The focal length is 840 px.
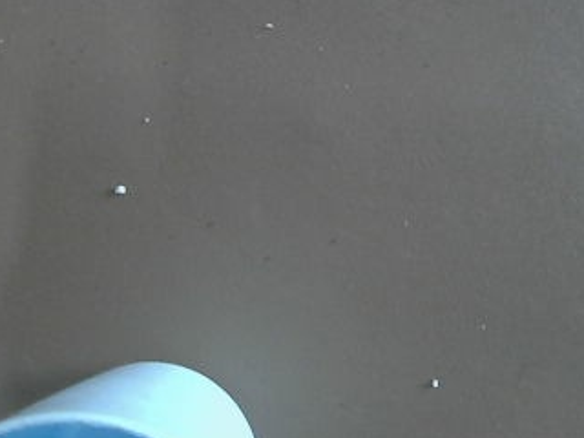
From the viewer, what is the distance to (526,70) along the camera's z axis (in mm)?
227

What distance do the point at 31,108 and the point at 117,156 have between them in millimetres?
27

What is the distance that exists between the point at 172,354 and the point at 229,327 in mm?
17

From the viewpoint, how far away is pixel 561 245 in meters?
0.23

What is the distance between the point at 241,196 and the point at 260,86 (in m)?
0.03

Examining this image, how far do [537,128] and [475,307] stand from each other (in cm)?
5.1

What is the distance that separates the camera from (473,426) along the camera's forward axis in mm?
235

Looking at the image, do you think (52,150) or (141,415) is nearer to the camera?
(141,415)

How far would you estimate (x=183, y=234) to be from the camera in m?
0.23

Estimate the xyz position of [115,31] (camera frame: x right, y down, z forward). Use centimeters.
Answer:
(-4.8, -5.1, 22.8)

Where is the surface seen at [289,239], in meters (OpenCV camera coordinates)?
(-0.001, 0.006, 0.232)

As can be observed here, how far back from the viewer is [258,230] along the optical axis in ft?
0.76

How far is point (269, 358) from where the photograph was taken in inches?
9.22

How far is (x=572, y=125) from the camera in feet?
0.75

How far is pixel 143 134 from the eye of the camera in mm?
230

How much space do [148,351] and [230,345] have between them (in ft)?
0.07

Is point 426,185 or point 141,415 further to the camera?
point 426,185

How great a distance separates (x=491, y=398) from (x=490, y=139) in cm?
7.0

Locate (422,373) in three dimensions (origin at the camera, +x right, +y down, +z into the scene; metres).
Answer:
(0.035, 0.042, 0.234)

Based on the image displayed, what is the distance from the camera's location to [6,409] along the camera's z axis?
0.24m

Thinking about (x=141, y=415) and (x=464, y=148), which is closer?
(x=141, y=415)
